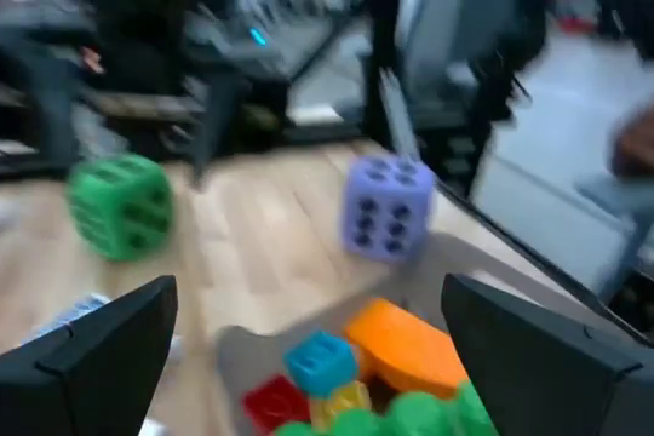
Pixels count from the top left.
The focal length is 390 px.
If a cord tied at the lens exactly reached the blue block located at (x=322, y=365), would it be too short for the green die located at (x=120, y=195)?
Yes.
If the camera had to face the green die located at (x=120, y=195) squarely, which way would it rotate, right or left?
Left.
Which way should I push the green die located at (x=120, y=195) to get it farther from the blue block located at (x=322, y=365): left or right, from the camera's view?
Left.
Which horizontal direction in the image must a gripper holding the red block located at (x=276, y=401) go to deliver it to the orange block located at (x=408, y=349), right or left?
Right.
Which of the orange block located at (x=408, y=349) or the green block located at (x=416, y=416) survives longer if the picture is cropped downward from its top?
The green block.
